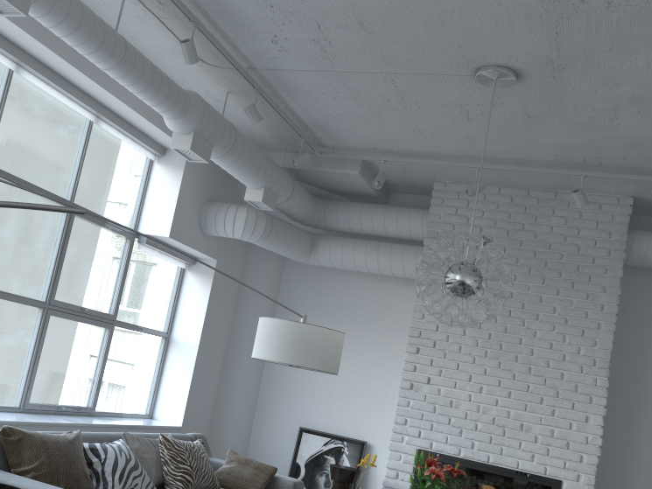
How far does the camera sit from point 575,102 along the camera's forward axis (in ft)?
16.3

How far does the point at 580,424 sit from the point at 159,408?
3669 millimetres

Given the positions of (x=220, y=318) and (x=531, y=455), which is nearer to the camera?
(x=531, y=455)

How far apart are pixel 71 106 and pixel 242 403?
3.50 metres

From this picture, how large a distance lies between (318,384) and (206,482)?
2972mm

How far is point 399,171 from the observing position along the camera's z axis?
7.12 meters

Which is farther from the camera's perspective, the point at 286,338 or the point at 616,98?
the point at 616,98

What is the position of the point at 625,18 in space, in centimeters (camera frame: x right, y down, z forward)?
(146, -110, 389)

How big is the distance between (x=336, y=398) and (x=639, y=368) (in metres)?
2.72

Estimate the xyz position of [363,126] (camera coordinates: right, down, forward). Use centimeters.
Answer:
(29, -92, 609)

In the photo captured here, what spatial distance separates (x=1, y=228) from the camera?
22.3 metres

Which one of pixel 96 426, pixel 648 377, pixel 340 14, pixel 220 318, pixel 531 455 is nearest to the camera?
pixel 340 14

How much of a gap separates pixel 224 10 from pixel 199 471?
2.77 metres

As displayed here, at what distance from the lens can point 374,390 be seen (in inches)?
294

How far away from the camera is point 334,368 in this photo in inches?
145

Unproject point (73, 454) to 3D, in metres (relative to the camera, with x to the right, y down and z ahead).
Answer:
(-1.27, 1.06, 3.83)

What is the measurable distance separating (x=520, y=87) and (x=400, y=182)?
2638 mm

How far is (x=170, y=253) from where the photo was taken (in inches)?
272

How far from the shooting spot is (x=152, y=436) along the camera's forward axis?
502 centimetres

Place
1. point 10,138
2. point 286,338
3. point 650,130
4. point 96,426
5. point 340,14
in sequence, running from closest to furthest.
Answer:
point 286,338, point 340,14, point 650,130, point 96,426, point 10,138

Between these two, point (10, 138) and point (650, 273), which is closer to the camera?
point (650, 273)

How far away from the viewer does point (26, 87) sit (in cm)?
2264

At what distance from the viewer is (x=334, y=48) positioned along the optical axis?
479 centimetres
